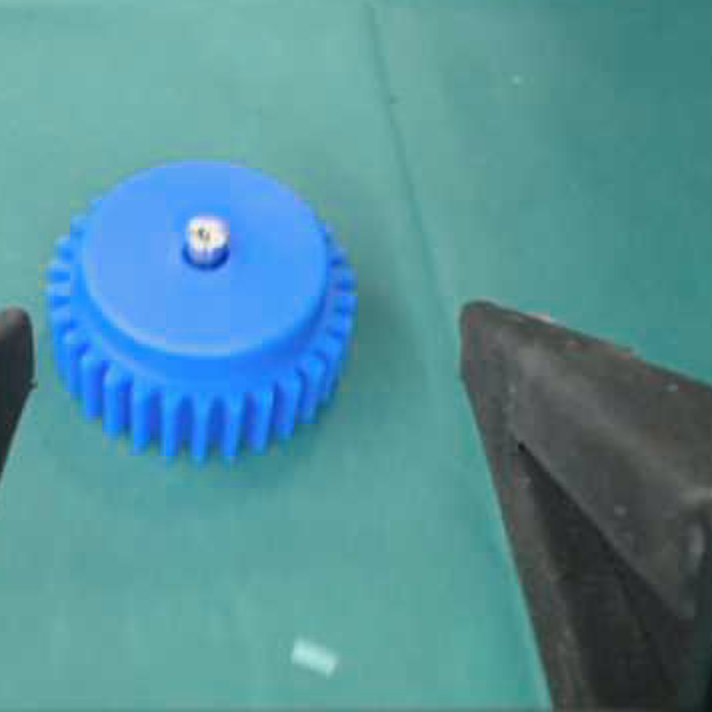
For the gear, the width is 3.5 in.
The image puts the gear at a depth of 14.0 in.
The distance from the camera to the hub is 14.3 in.
